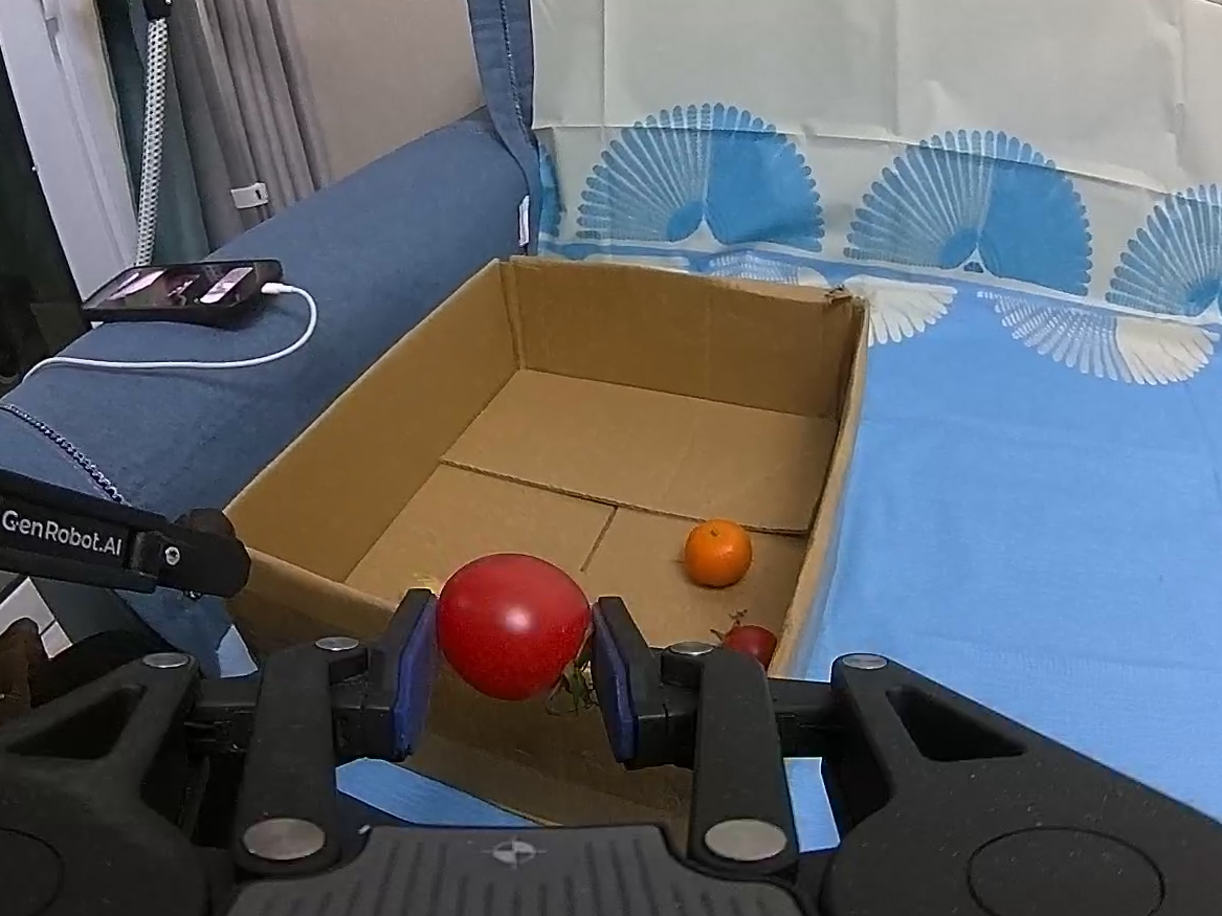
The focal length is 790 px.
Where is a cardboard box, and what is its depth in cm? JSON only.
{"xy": [567, 414], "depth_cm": 59.5}
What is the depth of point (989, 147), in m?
0.645
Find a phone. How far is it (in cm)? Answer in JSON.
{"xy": [212, 291], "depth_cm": 53.1}
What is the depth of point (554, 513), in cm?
51.1
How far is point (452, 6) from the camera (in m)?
1.008
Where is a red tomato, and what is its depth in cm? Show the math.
Pixel: (514, 617)
Opposite edges: (450, 578), (565, 665)
Size in pixels = sqrt((565 - 450)**2 + (665 - 578)**2) = 144 px
Physical size ~ 2.5 cm
Depth = focal length * physical size / size in pixels = 790 * 2.5 / 144 = 13.7 cm
